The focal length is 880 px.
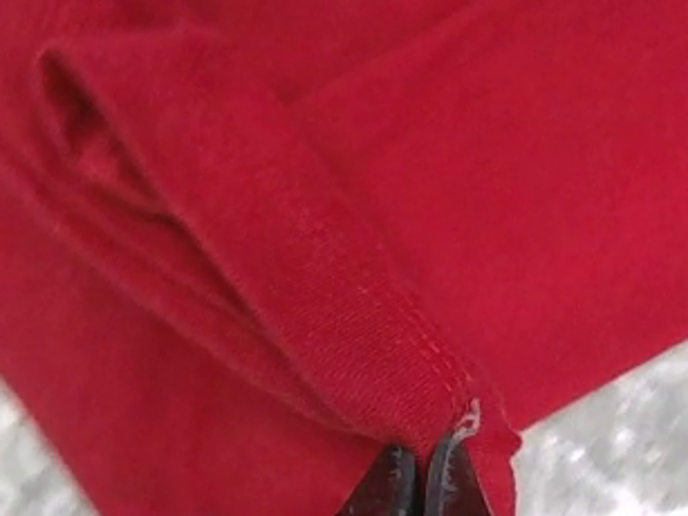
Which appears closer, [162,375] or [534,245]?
[162,375]

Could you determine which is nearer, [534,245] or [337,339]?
[337,339]

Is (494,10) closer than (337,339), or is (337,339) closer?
(337,339)

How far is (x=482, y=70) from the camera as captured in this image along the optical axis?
0.22 meters

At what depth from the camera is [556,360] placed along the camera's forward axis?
0.23 meters

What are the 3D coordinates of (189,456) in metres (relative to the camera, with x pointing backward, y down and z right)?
(-0.202, 0.045, -0.035)

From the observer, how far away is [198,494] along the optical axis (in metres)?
0.20

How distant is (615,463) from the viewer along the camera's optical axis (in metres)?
0.24

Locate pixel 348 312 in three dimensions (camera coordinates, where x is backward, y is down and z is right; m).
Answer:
(-0.143, 0.009, 0.001)

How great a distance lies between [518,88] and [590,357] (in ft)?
0.23

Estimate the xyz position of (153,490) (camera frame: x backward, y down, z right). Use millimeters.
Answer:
(-208, 54, -44)

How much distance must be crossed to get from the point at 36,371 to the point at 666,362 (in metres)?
0.16

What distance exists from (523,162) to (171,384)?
10.0 centimetres

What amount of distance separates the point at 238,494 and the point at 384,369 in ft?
0.24

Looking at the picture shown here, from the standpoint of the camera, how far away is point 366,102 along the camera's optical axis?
21.9 centimetres

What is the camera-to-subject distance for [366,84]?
0.22m

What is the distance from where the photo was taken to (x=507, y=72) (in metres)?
0.22

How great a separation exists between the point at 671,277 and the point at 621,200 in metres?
0.02

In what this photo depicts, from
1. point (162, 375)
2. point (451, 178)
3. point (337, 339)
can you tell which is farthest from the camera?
point (451, 178)

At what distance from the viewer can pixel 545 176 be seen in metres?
0.22

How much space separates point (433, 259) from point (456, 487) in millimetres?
112

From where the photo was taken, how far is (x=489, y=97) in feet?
0.72

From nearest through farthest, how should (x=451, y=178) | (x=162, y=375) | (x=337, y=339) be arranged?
1. (x=337, y=339)
2. (x=162, y=375)
3. (x=451, y=178)
